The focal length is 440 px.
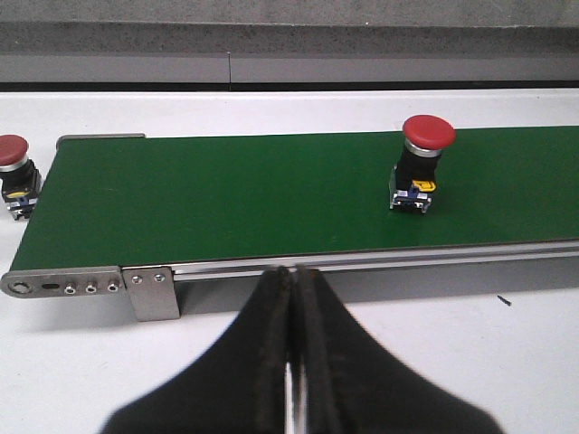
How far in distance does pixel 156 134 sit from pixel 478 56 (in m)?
0.444

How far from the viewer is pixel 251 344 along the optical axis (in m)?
0.079

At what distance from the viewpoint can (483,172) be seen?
1.340 ft

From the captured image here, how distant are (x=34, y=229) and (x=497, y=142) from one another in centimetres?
41.7

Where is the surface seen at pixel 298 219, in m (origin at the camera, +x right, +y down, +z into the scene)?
(0.007, 0.018, 0.354)

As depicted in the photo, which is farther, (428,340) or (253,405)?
(428,340)

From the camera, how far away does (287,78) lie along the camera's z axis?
2.021 ft

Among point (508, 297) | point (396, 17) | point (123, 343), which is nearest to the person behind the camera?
point (123, 343)

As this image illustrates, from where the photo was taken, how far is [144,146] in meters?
0.408

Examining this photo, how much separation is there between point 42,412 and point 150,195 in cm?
17.0

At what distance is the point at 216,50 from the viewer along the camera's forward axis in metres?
0.571

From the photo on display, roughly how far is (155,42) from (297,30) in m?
0.177

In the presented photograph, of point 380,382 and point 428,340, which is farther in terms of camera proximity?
point 428,340

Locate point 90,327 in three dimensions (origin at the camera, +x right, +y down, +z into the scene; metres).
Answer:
(-0.158, 0.103, 0.353)

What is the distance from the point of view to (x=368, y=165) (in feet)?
1.338

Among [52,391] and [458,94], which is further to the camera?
[458,94]

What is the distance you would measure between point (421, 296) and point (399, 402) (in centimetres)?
34.9

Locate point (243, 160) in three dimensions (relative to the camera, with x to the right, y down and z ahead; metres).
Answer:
(-0.042, -0.033, 0.403)

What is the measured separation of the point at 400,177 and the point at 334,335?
0.292 metres

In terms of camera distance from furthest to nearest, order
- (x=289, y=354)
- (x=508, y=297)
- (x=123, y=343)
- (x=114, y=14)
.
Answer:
(x=114, y=14)
(x=508, y=297)
(x=123, y=343)
(x=289, y=354)

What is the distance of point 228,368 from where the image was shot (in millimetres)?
71

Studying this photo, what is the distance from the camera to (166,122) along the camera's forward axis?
1.802ft

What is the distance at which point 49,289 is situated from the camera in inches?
12.28
